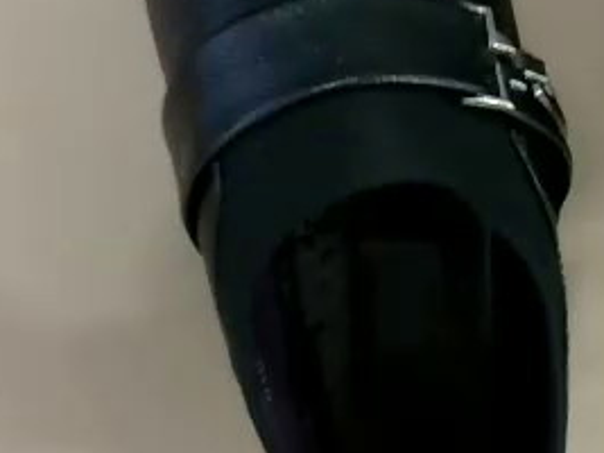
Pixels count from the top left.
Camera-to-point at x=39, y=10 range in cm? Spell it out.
Twenty-two centimetres.

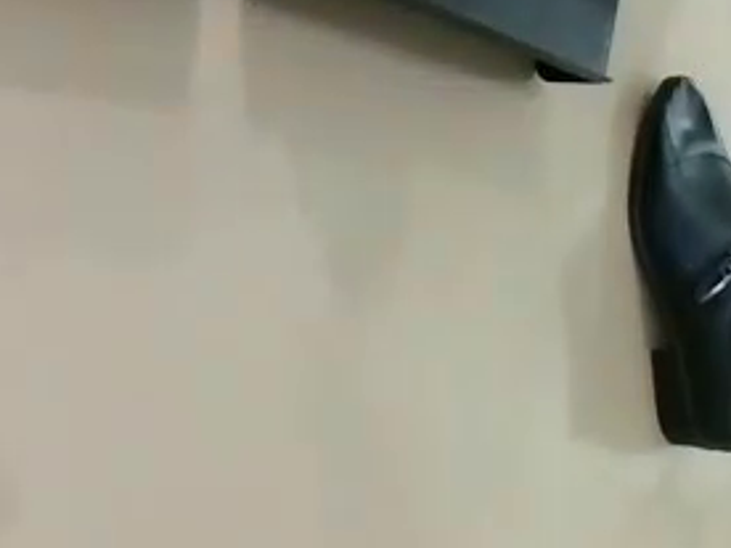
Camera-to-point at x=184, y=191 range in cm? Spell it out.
Forty-six centimetres.

